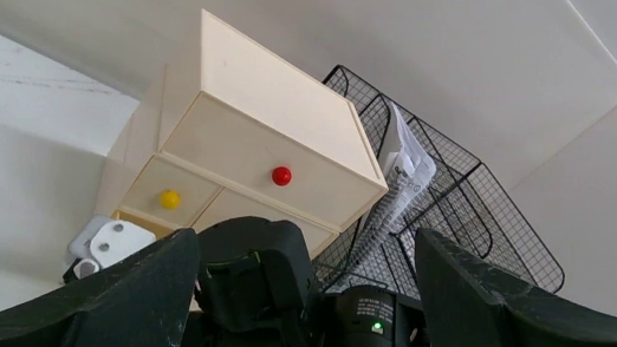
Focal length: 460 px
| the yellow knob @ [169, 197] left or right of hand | Left |
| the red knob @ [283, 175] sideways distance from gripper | Left: 31 millimeters |
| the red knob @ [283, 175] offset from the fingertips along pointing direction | 212 millimeters |
